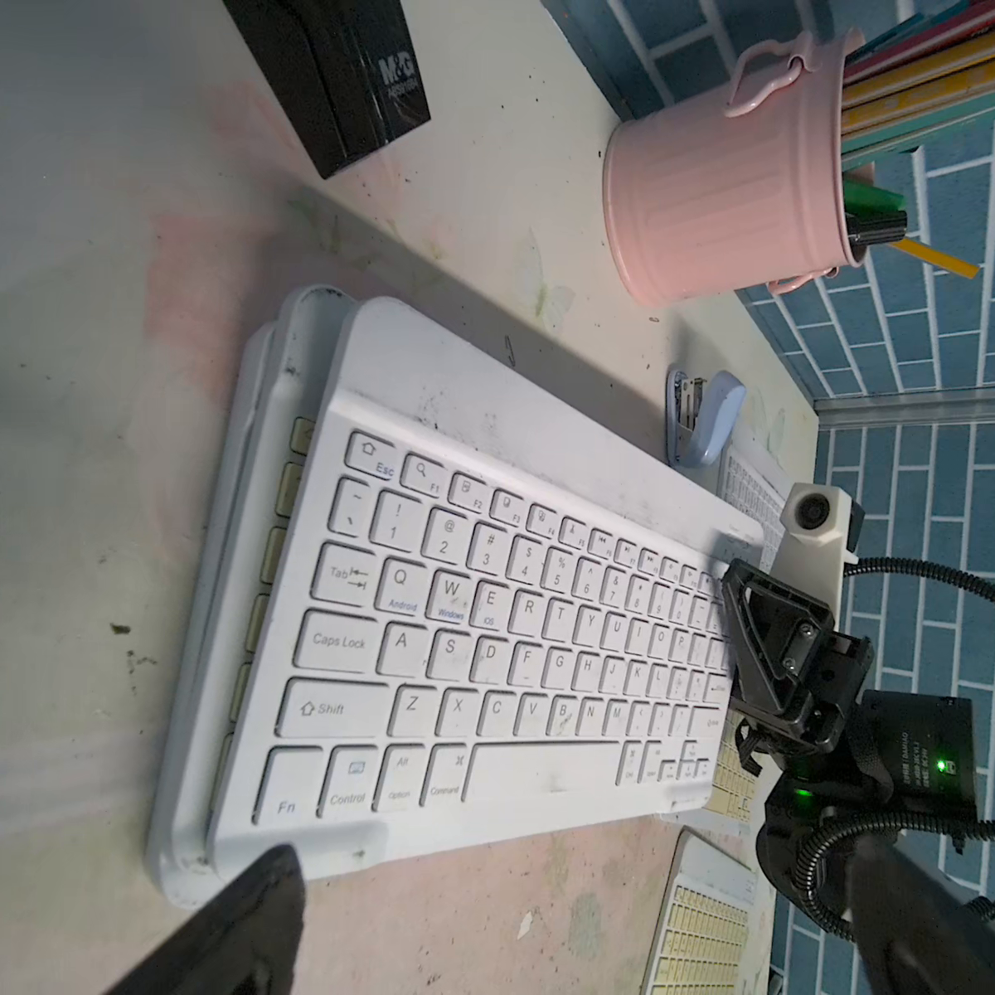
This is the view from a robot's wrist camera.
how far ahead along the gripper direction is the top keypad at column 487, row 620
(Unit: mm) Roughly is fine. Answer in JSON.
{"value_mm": 89}

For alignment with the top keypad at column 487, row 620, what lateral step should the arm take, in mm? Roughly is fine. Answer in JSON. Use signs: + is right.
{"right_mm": -30}

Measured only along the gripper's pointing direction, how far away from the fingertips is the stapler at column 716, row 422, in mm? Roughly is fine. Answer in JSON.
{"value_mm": 278}

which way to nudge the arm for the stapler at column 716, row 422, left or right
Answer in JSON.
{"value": "right"}

